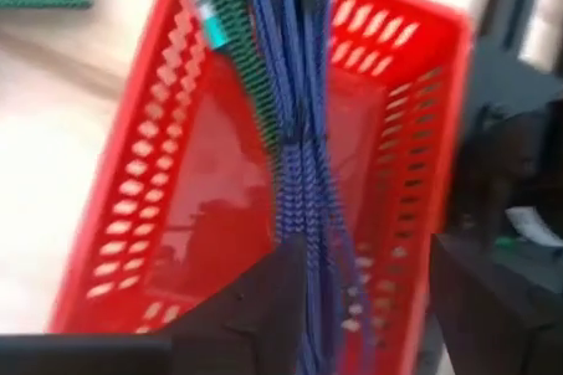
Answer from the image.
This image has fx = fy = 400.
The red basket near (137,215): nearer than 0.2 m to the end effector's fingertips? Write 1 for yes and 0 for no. 1
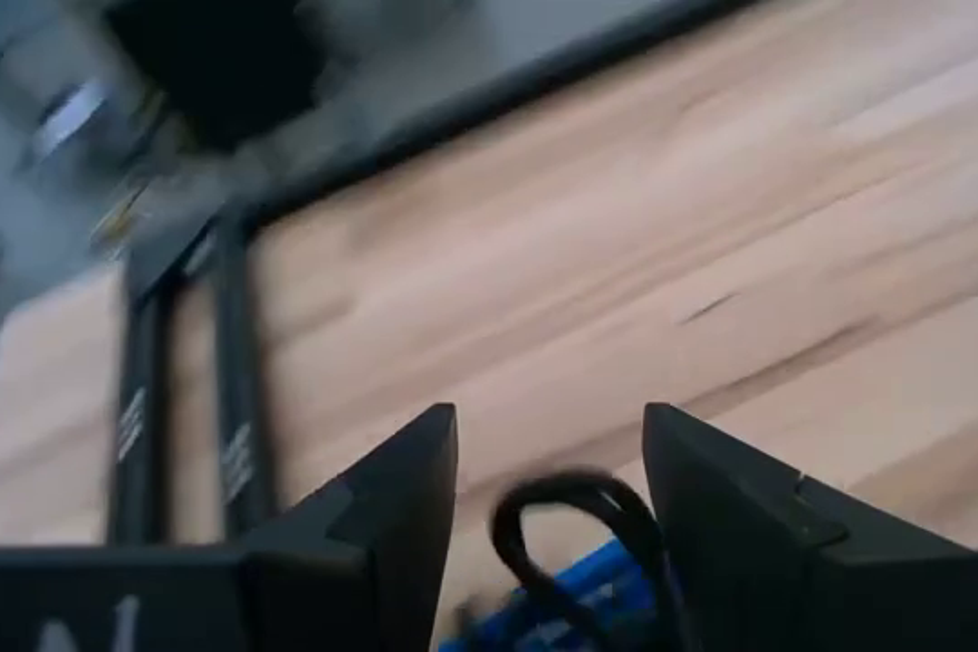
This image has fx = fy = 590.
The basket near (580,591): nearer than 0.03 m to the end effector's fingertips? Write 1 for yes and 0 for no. 0
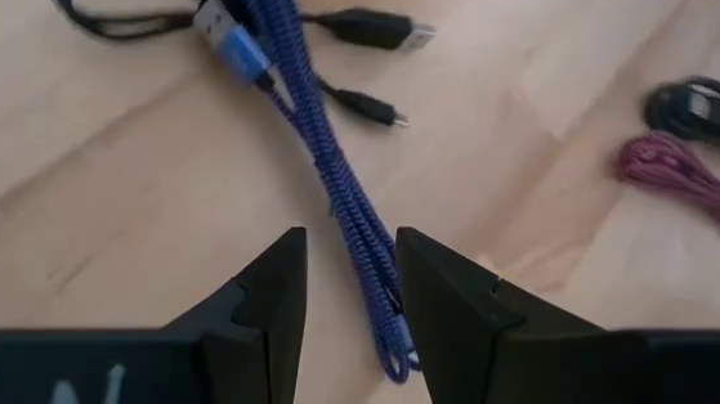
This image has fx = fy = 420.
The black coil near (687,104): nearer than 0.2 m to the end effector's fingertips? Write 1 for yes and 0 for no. 0
